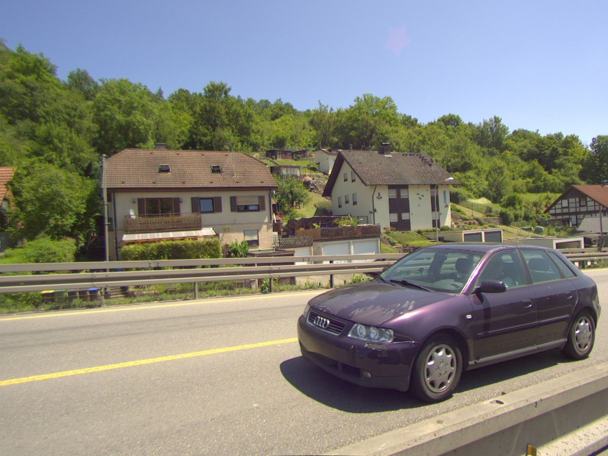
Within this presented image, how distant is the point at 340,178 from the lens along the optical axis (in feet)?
163

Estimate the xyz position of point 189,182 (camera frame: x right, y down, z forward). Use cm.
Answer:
(-880, -335, 2938)

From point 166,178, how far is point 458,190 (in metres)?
54.9

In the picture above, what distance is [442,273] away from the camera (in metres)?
5.03

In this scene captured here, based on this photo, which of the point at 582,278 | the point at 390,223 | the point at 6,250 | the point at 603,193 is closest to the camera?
the point at 582,278

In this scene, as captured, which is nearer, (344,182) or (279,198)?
(279,198)

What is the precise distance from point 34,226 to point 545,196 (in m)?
85.4

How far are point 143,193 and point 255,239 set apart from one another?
30.0 ft

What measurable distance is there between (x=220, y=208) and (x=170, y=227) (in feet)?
14.1

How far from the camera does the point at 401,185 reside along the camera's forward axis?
45.4 m

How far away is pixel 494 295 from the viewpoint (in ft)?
12.6

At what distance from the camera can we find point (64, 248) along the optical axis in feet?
80.4

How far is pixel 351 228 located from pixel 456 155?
53799mm

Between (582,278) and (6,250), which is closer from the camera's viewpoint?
(582,278)

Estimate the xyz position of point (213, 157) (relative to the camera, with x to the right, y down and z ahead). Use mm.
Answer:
(-7983, -6023, 33707)

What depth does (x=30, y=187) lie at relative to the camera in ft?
85.6

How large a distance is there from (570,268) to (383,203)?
4020 cm

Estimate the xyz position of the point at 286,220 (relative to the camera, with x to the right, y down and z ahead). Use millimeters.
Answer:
(-1885, -771, 40460)

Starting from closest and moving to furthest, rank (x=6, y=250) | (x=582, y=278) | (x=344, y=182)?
1. (x=582, y=278)
2. (x=6, y=250)
3. (x=344, y=182)

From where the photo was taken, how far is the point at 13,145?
4475 centimetres

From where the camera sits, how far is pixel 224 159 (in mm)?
33513

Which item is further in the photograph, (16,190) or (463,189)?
(463,189)

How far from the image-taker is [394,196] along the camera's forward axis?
44.9 m
